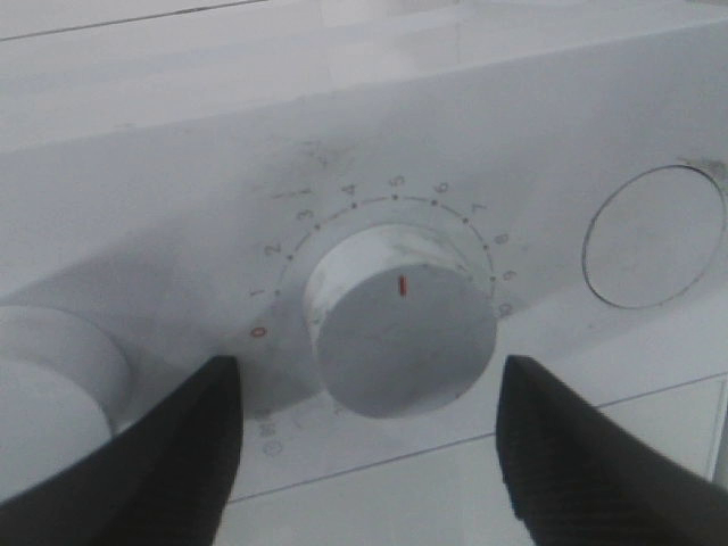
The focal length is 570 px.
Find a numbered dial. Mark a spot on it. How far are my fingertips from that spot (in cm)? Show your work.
Where the fingertips would meet: at (365, 398), depth ≈ 12.0 cm
Numbered dial: at (400, 330), depth ≈ 10.7 cm
Ahead = object depth − fingertip depth = 10.7 − 12.0 = -1.3 cm
Right of the fingertips ≈ 0.7 cm
Down from the fingertips ≈ -1.6 cm
Straight-line distance = √(ahead² + right² + down²) = √((-1.3)² + 0.7² + (-1.6)²) = 2.2 cm
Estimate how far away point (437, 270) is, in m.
0.103
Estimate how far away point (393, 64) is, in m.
0.119
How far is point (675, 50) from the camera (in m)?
0.115
